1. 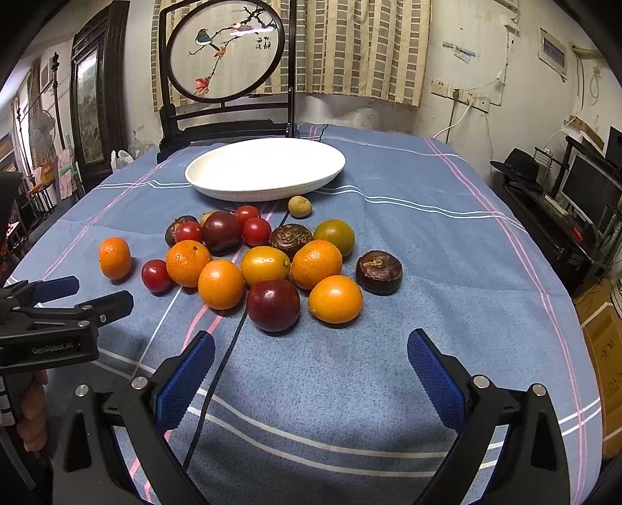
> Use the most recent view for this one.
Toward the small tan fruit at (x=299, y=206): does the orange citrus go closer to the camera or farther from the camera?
Farther
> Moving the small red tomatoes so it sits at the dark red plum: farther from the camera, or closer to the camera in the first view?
Closer
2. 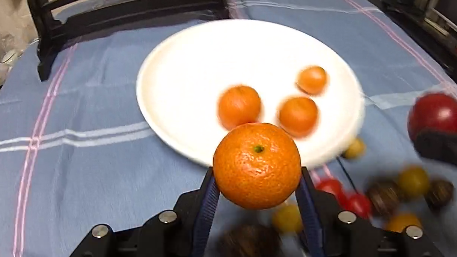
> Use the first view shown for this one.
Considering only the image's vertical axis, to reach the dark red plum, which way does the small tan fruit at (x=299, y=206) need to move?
Down
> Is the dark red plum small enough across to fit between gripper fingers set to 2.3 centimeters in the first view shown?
No
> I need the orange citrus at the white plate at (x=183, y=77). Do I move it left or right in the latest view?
Left
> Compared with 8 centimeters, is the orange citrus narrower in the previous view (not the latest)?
Yes
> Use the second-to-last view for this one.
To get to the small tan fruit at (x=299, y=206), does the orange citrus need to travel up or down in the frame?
Up
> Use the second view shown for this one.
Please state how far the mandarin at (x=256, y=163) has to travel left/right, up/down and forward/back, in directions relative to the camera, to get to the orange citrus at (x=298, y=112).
Right 3.9 centimeters, then up 2.4 centimeters, then forward 11.6 centimeters
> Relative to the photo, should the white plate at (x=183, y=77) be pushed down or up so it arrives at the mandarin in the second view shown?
Down
